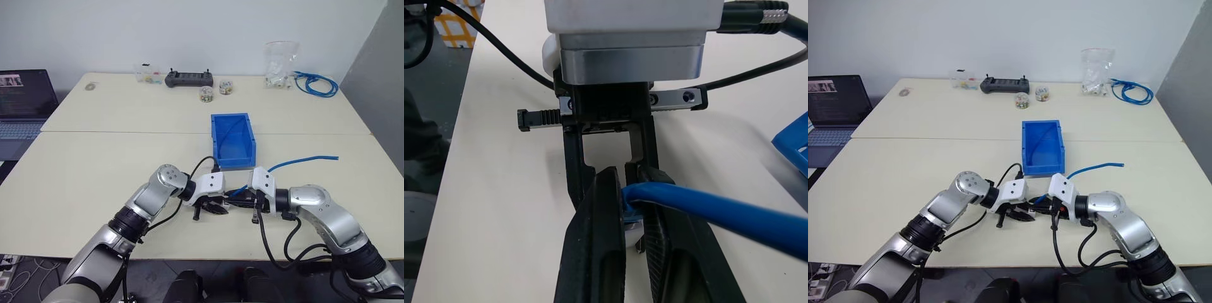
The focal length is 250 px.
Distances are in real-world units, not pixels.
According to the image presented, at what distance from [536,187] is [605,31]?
0.419 ft

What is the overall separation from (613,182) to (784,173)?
0.513 ft

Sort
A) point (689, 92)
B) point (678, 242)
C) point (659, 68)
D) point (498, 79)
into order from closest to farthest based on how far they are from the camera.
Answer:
point (678, 242), point (659, 68), point (689, 92), point (498, 79)

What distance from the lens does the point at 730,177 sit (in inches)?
6.77

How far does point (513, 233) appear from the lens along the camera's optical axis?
0.154 m

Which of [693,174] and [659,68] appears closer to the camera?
[659,68]

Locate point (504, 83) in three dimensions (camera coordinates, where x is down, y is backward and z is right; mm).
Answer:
(-67, -241, -95)

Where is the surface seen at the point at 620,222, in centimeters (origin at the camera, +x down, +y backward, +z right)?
(1.8, -6.5, 0.5)

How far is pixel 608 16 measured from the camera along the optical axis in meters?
0.065

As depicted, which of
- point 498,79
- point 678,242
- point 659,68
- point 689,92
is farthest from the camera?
point 498,79

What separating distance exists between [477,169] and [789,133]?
0.211m

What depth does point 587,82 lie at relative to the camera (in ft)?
0.269

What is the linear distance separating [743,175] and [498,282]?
17.0cm

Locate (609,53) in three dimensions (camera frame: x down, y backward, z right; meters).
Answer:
(-0.031, -0.077, 0.002)

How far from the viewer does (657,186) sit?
0.067 meters

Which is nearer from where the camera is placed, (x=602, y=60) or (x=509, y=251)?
(x=602, y=60)

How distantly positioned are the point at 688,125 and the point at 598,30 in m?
0.152

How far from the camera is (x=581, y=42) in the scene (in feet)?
0.243

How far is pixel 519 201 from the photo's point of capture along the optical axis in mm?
167

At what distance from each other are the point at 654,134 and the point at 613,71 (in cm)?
5.4

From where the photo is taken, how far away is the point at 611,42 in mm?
74

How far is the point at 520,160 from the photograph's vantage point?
0.611 ft

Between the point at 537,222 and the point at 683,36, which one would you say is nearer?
the point at 683,36
